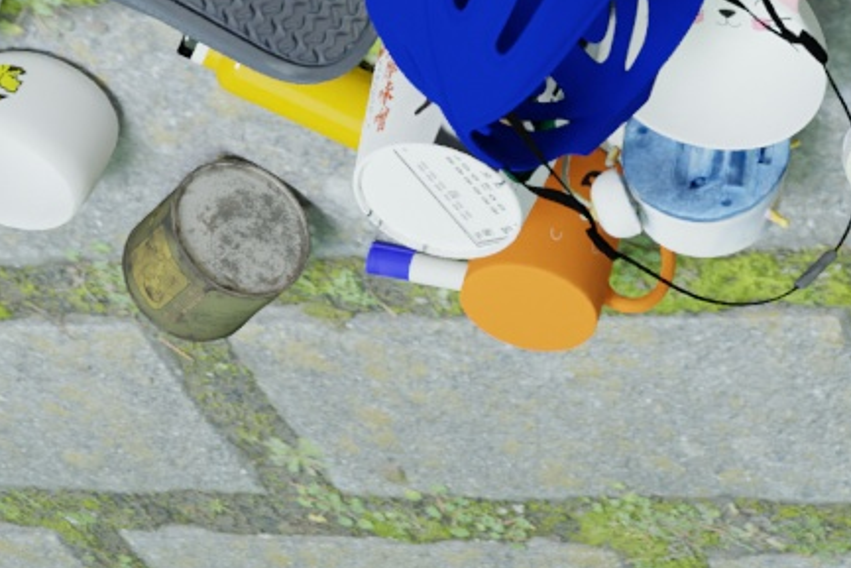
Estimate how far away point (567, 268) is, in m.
0.978
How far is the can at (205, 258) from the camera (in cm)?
108.8
